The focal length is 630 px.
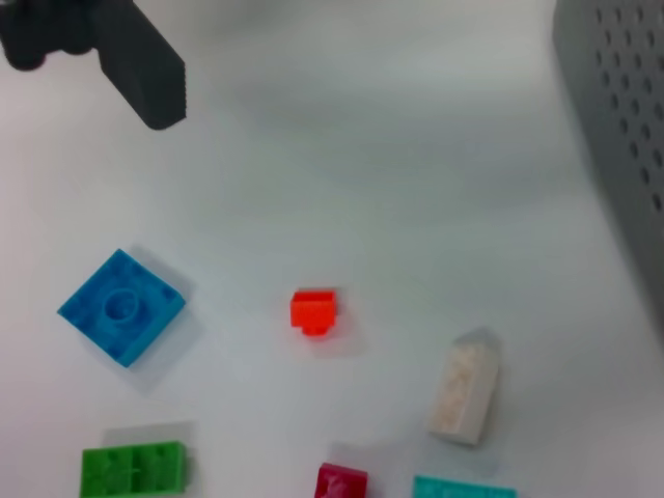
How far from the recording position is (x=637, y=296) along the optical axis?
0.228 metres

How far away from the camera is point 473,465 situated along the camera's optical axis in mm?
207

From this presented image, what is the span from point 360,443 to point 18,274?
14.7 centimetres

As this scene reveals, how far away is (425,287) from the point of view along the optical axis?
234 millimetres

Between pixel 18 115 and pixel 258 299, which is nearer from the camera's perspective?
pixel 258 299

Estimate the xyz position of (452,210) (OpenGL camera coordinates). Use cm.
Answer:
(4.5, 1.7, -24.8)

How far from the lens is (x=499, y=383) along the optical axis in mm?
217

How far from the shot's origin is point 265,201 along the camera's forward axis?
254 mm

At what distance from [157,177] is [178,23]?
8.5 centimetres

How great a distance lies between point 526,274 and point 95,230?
0.168 m

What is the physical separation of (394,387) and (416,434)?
0.056 feet

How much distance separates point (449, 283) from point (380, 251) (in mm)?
29

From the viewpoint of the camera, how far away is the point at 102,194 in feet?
0.852

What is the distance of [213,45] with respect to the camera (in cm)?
29.2

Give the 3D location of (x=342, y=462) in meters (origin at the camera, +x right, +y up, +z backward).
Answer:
(0.001, -0.069, -0.209)

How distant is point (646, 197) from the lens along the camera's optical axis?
21.0cm

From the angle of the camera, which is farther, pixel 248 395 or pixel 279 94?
pixel 279 94

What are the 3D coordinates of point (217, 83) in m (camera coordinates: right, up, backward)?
(-0.054, 0.076, -0.282)

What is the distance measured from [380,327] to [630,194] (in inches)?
3.90

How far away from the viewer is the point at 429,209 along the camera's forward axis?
0.248m
